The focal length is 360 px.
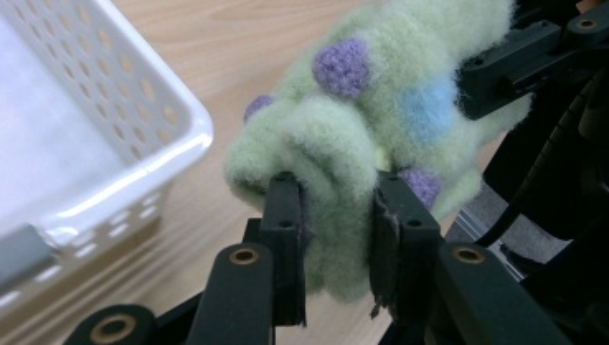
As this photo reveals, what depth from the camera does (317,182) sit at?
0.087m

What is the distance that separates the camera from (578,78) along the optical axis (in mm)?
124

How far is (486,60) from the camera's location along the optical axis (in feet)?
0.378

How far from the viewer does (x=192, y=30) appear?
273 millimetres

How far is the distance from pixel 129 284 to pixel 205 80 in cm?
14.6

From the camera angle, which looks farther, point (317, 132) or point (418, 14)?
point (418, 14)

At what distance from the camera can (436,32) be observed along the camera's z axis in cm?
10.7

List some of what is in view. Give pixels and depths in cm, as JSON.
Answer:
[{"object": "toy", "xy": [360, 141], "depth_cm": 8.7}]

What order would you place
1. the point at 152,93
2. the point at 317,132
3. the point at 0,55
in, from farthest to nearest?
the point at 0,55
the point at 152,93
the point at 317,132

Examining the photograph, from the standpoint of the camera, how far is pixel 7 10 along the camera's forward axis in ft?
0.662

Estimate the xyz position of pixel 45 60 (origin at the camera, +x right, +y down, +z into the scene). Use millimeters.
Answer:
(-146, -63, 201)

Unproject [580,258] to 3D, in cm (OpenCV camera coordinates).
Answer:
(29.1, 9.1, 37.4)

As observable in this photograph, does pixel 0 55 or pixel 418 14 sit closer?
pixel 418 14

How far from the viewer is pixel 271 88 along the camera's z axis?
0.277 metres

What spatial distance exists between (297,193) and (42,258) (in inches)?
2.71

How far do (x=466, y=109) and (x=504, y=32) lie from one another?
0.090 ft

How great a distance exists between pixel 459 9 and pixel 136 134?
0.145 m

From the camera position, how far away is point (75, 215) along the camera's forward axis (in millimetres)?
99
